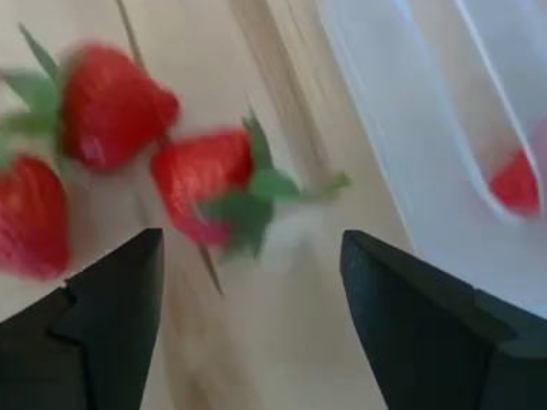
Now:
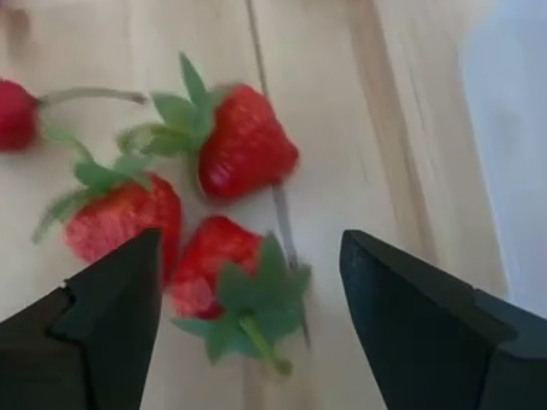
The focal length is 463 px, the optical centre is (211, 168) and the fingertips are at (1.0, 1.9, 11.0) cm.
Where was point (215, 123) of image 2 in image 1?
[73, 89]
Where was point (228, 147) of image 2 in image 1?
[92, 113]
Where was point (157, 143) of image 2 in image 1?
[19, 120]
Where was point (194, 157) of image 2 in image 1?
[60, 132]
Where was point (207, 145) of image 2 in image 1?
[72, 118]
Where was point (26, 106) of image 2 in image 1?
out of view
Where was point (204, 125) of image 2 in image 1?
[60, 94]
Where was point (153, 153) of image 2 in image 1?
[15, 136]
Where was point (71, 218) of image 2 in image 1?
out of view
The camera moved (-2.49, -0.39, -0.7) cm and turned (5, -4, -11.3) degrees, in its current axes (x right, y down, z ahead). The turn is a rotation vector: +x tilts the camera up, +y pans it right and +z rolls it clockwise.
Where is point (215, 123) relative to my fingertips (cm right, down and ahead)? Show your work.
In image 1: (73, 89)
Lens distortion: small
Without the rotation = (73, 89) rotated by (-5, 4, 11.3) degrees = (122, 109)
Parallax in x = 122 - 215 = -93 px
Pixels from centre = 122 - 211 = -89 px
Depth = (focal length * move right - pixels from centre * move ahead) / parallax = (463 * (-2.49) - (-89) * (-0.7)) / (-93) = (-1152.87 - 62.3) / (-93) = -1215.17 / (-93) = 13.1 cm
Right of the camera = (x - centre x) * depth / focal length = (215 - 211) * 13.1 / 463 = 0.1 cm
Down from the camera = (y - centre y) * depth / focal length = (123 - 168) * 13.1 / 463 = -1.3 cm
From the fingertips = (right, down, depth) - fingertips = (0.1, -1.3, 13.1) - (1.0, 1.9, 11.0) = (-0.9, -3.2, 2.1) cm
Would closing now pinch that exact spot? no
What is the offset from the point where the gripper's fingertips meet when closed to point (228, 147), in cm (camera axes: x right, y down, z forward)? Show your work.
In image 1: (92, 113)
Lens distortion: small
Without the rotation = (92, 113) rotated by (-5, 4, 11.3) degrees = (135, 135)
Parallax in x = 135 - 228 = -93 px
Pixels from centre = 135 - 211 = -76 px
Depth = (focal length * move right - pixels from centre * move ahead) / parallax = (463 * (-2.49) - (-76) * (-0.7)) / (-93) = (-1152.87 - 53.2) / (-93) = -1206.07 / (-93) = 13.0 cm
Right of the camera = (x - centre x) * depth / focal length = (228 - 211) * 13.0 / 463 = 0.5 cm
Down from the camera = (y - centre y) * depth / focal length = (147 - 168) * 13.0 / 463 = -0.6 cm
From the fingertips = (right, down, depth) - fingertips = (0.5, -0.6, 13.0) - (1.0, 1.9, 11.0) = (-0.5, -2.5, 2.0) cm
Would closing now pinch that exact spot? no
